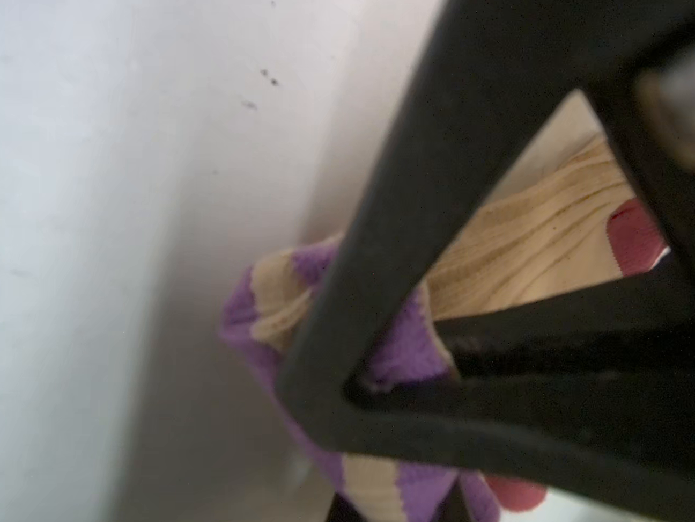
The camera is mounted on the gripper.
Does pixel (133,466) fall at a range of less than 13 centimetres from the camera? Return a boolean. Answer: true
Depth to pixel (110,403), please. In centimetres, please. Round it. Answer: about 7 centimetres
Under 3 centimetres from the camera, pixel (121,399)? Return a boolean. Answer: false
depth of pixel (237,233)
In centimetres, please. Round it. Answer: about 8 centimetres
